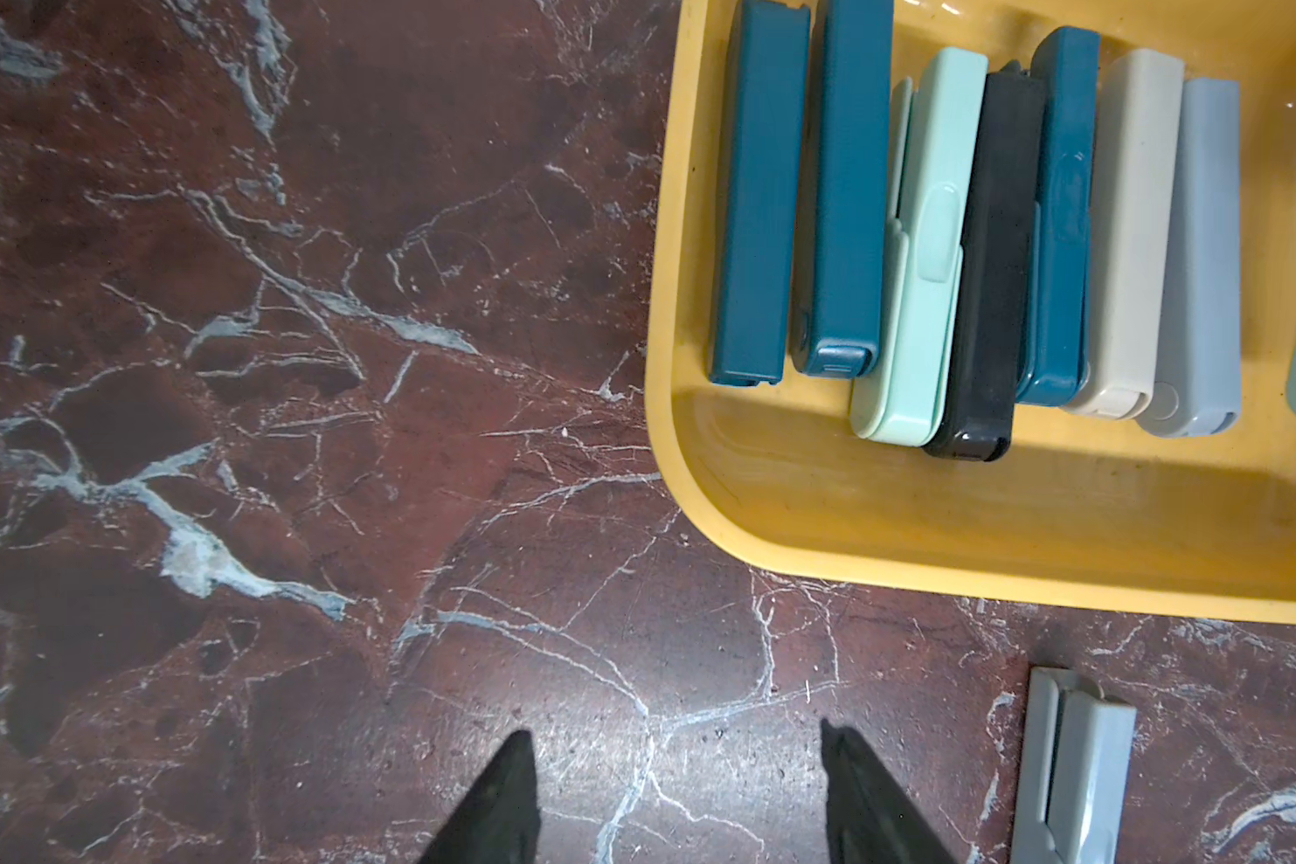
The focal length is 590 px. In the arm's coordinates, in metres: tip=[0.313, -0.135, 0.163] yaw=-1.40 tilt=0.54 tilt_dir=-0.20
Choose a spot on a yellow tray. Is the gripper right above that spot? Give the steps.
Yellow tray: pixel (1291, 522)
Where the gripper would land: (604, 566)
Gap right in the image ~ 0.331 m
Gap up in the image ~ 0.008 m
Image right, in the arm's axes = (cos(yaw), sin(yaw)) = (cos(-1.40), sin(-1.40)) = (0.170, -0.985)
Image up, in the arm's axes = (-sin(yaw), cos(yaw)) = (0.985, 0.170)
Move = gap right * image right + gap up * image up = 0.331 * (0.170, -0.985) + 0.008 * (0.985, 0.170) = (0.064, -0.325) m
New position = tip + move = (0.313, -0.135) + (0.064, -0.325) = (0.377, -0.460) m
Length of the move = sqrt(0.064**2 + (-0.325)**2) = 0.331 m
Lined up (within 0.02 m)? 0.331 >= 0.02, so no
